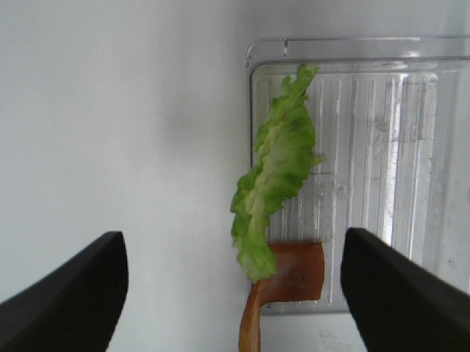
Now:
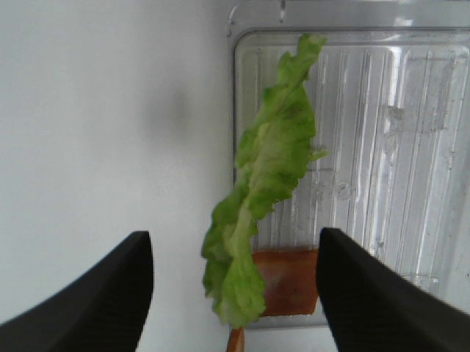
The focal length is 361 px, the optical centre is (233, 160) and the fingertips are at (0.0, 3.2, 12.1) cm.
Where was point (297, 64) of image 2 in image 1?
[295, 83]
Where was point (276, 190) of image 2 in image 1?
[285, 189]
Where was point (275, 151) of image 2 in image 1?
[283, 156]
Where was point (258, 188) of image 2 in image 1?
[269, 186]
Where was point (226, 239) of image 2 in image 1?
[247, 204]
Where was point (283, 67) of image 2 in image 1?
[285, 85]
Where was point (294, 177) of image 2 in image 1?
[300, 178]
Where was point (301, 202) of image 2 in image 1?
[306, 201]
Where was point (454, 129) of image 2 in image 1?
[431, 139]
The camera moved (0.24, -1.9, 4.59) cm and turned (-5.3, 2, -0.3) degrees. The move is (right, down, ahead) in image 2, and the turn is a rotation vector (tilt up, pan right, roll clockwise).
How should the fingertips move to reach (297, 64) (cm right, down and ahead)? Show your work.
Match in image 1: (295, 83)
Lens distortion: small
Without the rotation = (295, 83) rotated by (5.3, -2, 0.3) degrees = (284, 48)
Shift in y = 48 - 64 = -16 px
Pixels from centre = 48 - 160 = -112 px
Depth = (focal length * move down - pixels from centre * move ahead) / shift = (361 * (-1.9) - (-112) * 4.59) / (-16) = (-685.9 - (-514.08)) / (-16) = -171.82 / (-16) = 10.7 cm
Right of the camera = (x - centre x) * depth / focal length = (297 - 233) * 10.7 / 361 = 1.9 cm
Down from the camera = (y - centre y) * depth / focal length = (64 - 160) * 10.7 / 361 = -2.8 cm
From the fingertips = (right, down, depth) - fingertips = (1.9, -2.8, 10.7) - (0.0, 3.2, 12.1) = (1.9, -6.0, -1.4) cm
Would closing now pinch that exact spot? no
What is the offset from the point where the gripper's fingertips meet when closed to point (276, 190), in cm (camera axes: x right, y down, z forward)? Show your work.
Match in image 1: (285, 189)
Lens distortion: small
Without the rotation = (285, 189) rotated by (5.3, -2, 0.3) degrees = (272, 156)
Shift in y = 156 - 190 = -34 px
Pixels from centre = 156 - 160 = -4 px
Depth = (focal length * move down - pixels from centre * move ahead) / shift = (361 * (-1.9) - (-4) * 4.59) / (-34) = (-685.9 - (-18.36)) / (-34) = -667.54 / (-34) = 19.6 cm
Right of the camera = (x - centre x) * depth / focal length = (276 - 233) * 19.6 / 361 = 2.3 cm
Down from the camera = (y - centre y) * depth / focal length = (190 - 160) * 19.6 / 361 = 1.6 cm
From the fingertips = (right, down, depth) - fingertips = (2.3, 1.6, 19.6) - (0.0, 3.2, 12.1) = (2.3, -1.6, 7.5) cm
Would closing now pinch that exact spot? no
